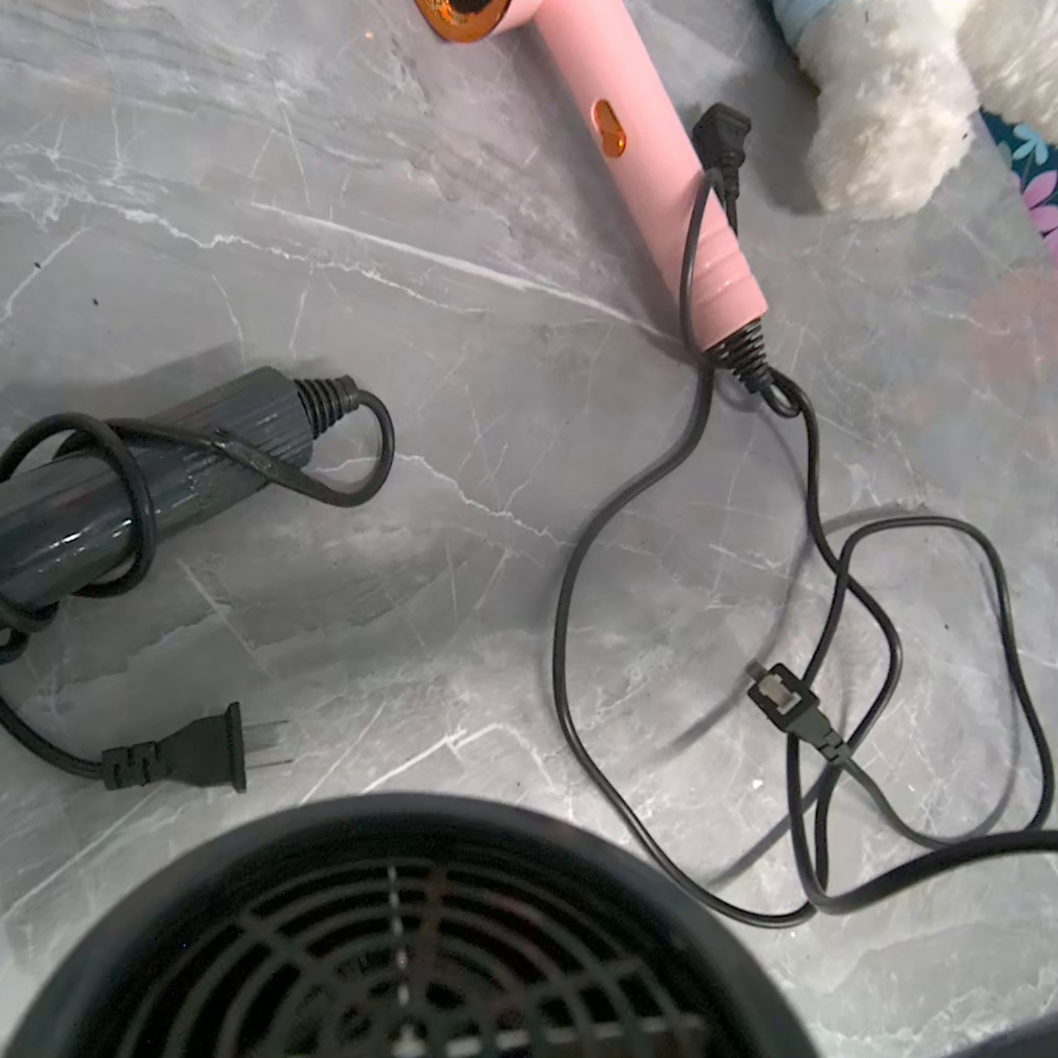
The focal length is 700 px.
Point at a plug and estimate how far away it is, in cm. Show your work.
Pixel: (205, 753)
Edge pixels: (135, 786), (277, 732)
Span in the image = √((277 - 135)² + (786 - 732)²) = 152 px
True span ≈ 4.6 cm
Distance from the camera = focal length × true span / span in the image = 700 × 4.6 / 152 = 21.2 cm
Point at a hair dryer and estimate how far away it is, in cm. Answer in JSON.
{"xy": [661, 186], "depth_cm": 30.5}
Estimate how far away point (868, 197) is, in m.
0.353
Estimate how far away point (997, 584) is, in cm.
39.6
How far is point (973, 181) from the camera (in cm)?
47.8
